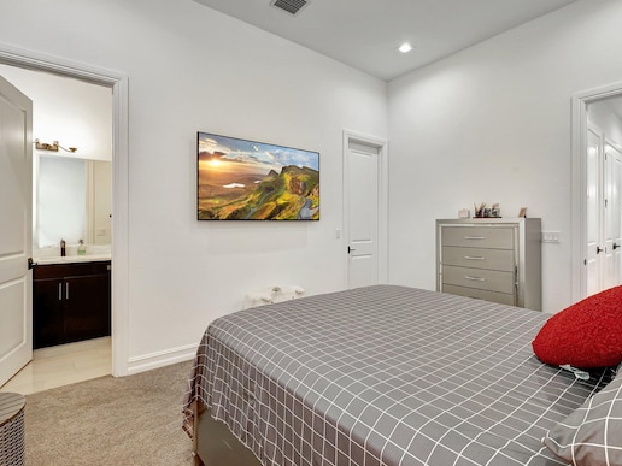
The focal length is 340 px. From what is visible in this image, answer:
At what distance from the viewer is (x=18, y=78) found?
3401mm

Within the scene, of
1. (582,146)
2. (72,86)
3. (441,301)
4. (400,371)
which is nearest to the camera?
(400,371)

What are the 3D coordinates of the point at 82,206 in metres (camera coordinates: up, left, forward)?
(0.33, 2.82, 4.31)

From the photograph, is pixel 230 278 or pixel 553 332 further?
pixel 230 278

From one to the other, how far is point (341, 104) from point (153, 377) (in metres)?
3.38

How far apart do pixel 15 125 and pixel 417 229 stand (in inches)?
157

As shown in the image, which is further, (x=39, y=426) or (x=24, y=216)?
(x=24, y=216)

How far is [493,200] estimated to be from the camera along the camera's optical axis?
3.38 meters

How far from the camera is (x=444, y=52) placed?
3676 millimetres

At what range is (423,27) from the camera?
322cm

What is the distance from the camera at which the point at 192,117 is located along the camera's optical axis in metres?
2.99

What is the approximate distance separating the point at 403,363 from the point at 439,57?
150 inches

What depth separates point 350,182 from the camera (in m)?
4.21

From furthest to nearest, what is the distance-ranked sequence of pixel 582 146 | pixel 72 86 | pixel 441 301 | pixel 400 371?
pixel 72 86, pixel 582 146, pixel 441 301, pixel 400 371

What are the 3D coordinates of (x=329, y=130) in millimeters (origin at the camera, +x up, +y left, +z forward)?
(1199, -226, 3896)

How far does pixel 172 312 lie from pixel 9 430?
1.71 m

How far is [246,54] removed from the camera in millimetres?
3280

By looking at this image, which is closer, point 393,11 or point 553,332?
point 553,332

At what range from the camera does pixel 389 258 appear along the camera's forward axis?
176 inches

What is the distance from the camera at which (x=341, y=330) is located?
150 centimetres

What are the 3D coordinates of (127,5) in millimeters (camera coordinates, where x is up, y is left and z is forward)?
(1772, 1422, 2655)

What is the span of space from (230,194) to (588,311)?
108 inches

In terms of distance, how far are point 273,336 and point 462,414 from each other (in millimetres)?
789
